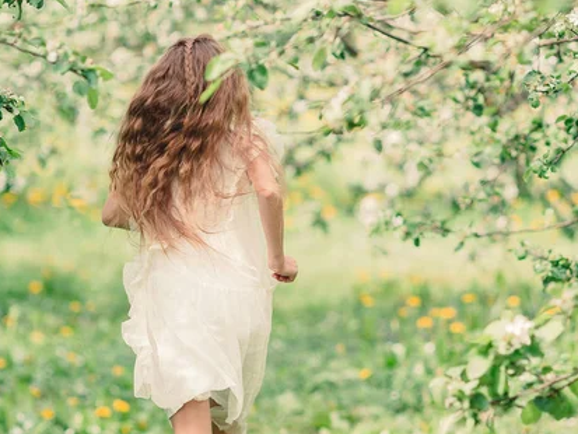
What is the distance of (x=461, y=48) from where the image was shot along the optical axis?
400 cm

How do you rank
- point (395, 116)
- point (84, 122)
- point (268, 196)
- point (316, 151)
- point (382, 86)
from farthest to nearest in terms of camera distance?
point (84, 122), point (316, 151), point (395, 116), point (268, 196), point (382, 86)

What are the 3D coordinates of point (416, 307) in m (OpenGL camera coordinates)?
(0.77, -0.54, -11.61)

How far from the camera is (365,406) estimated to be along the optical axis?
29.1 ft

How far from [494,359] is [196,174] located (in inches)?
61.3

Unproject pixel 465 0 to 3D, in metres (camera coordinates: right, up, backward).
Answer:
(0.29, 0.35, -3.16)

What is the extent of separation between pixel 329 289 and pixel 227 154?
24.0 feet

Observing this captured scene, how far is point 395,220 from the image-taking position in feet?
22.2

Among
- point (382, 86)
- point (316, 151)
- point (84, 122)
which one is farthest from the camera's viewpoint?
point (84, 122)

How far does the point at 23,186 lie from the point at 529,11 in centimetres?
635

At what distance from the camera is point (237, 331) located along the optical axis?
5.67 m

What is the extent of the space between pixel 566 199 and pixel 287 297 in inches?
134

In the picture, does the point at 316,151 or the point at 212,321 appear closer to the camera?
the point at 212,321

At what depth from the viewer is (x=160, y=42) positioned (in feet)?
31.2

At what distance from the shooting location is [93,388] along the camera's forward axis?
9.23 metres

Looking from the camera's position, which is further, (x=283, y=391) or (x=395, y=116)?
(x=283, y=391)

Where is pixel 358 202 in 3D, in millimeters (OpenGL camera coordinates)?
(416, 87, -11462)

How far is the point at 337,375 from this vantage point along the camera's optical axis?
375 inches

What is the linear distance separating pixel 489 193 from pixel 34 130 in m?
3.10

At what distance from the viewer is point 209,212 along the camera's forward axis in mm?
5715

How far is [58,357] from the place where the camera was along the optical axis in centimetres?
1006

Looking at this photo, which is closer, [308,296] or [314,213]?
[314,213]

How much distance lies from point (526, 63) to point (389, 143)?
290 centimetres
